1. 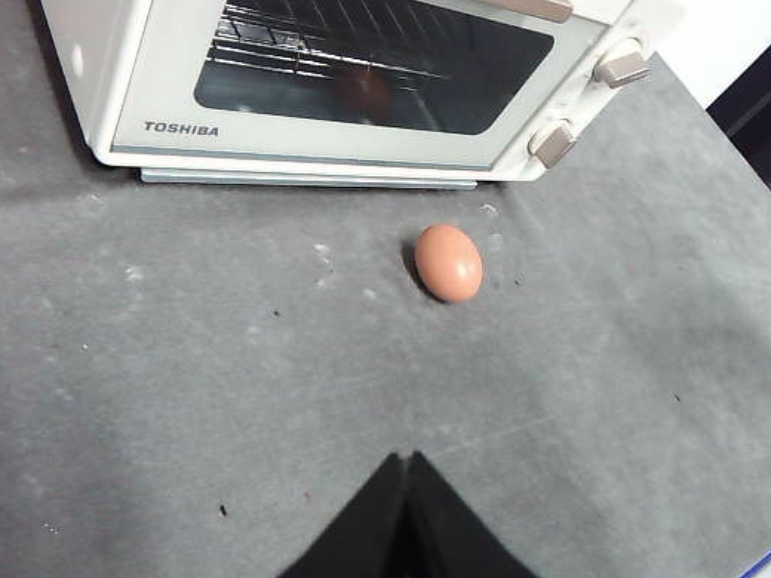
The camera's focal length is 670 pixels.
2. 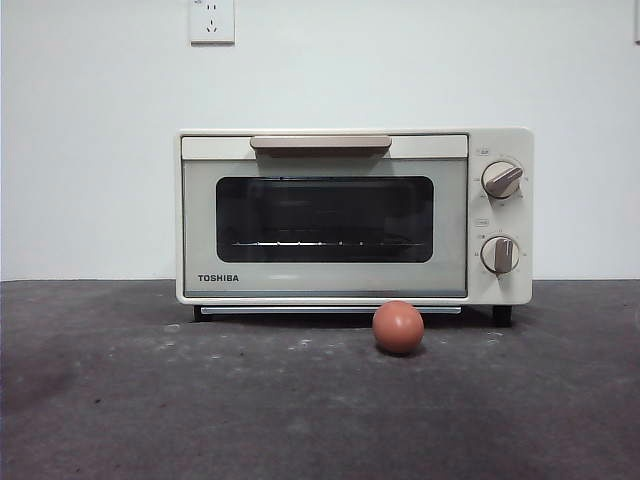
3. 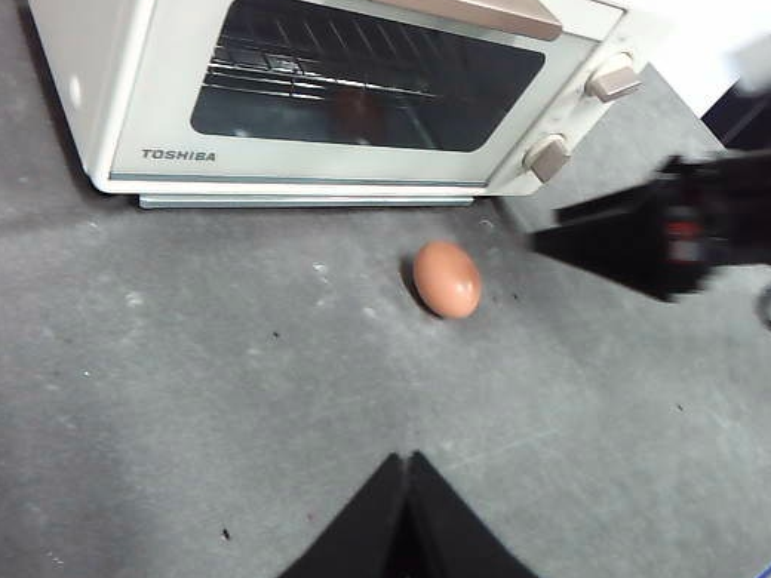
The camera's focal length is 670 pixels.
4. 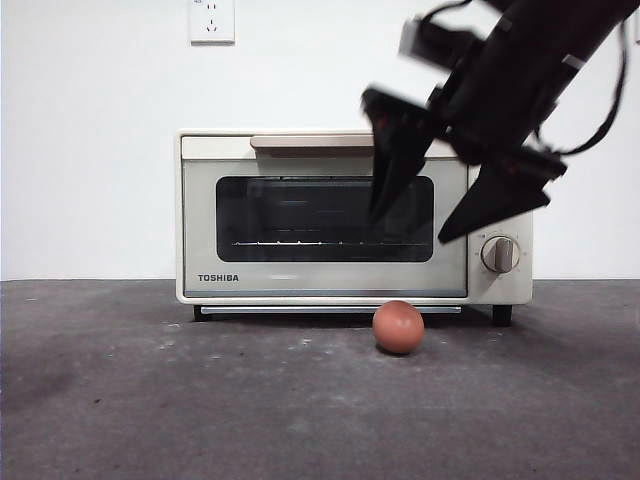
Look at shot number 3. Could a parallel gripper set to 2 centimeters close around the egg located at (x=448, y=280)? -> nope
